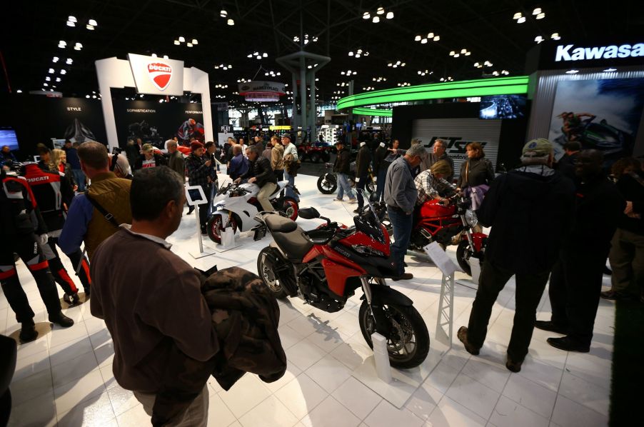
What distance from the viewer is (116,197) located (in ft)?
7.00

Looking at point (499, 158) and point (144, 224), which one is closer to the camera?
point (144, 224)

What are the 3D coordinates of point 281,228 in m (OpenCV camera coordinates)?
(-0.37, 0.14, 2.82)

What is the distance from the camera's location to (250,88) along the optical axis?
68.1 ft

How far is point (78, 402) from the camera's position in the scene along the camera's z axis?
2092 mm

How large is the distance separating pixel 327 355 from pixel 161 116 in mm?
14116

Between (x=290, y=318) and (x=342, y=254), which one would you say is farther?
(x=290, y=318)

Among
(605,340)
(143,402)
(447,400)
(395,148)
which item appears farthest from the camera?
(395,148)

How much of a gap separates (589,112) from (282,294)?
9.85m

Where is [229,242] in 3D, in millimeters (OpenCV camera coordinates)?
(-1436, 449, 4809)

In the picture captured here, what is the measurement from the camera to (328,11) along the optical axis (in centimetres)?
1233

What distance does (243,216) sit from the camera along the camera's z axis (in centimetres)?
493

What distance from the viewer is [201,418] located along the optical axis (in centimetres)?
129

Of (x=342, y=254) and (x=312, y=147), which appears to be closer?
(x=342, y=254)

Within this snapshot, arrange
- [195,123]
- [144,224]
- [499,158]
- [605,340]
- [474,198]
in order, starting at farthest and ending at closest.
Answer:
[195,123], [499,158], [474,198], [605,340], [144,224]

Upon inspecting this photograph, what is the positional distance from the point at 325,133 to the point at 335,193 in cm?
1510

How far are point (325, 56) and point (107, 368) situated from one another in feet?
53.3

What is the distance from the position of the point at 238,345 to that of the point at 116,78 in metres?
12.6

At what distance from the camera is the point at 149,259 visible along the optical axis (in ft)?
3.02

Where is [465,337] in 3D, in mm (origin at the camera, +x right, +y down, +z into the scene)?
(1190, 1025, 2561)

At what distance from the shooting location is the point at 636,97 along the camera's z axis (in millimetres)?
7789

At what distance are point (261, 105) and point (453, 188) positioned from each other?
143 ft

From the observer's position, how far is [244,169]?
5.52 meters
